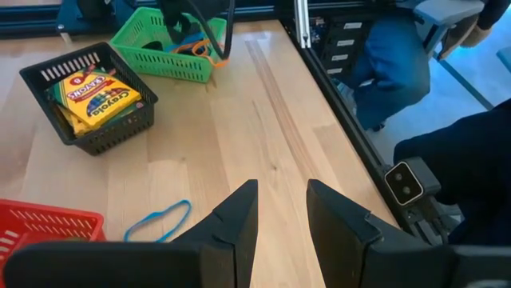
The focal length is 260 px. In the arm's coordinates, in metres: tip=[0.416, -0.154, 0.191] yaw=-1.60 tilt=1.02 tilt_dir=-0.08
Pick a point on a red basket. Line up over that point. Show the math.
Red basket: pixel (34, 223)
Going straight down, the gripper lands at: (252, 283)
Error right in the image ≈ -0.217 m
Error up in the image ≈ 0.043 m
Image right, in the arm's axes = (cos(yaw), sin(yaw)) = (cos(-1.60), sin(-1.60)) = (-0.029, -1.000)
Image up, in the arm's axes = (-sin(yaw), cos(yaw)) = (1.000, -0.029)
Move = error right × image right + error up × image up = -0.217 × (-0.029, -1.000) + 0.043 × (1.000, -0.029) = (0.049, 0.216) m
New position = tip + move = (0.416, -0.154) + (0.049, 0.216) = (0.465, 0.062) m
Distance to move = √(0.049² + 0.216²) = 0.221 m
Already lined up (within 0.02 m)? 0.221 ≥ 0.02, so no
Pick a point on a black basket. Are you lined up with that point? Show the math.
Black basket: pixel (43, 74)
Going straight down, the gripper lands at: (252, 283)
Error right in the image ≈ -0.290 m
Error up in the image ≈ 0.235 m
Image right, in the arm's axes = (cos(yaw), sin(yaw)) = (cos(-1.60), sin(-1.60)) = (-0.029, -1.000)
Image up, in the arm's axes = (-sin(yaw), cos(yaw)) = (1.000, -0.029)
Move = error right × image right + error up × image up = -0.290 × (-0.029, -1.000) + 0.235 × (1.000, -0.029) = (0.243, 0.283) m
New position = tip + move = (0.416, -0.154) + (0.243, 0.283) = (0.659, 0.129) m
Distance to move = √(0.243² + 0.283²) = 0.373 m
Lined up (within 0.02 m)? 0.373 ≥ 0.02, so no
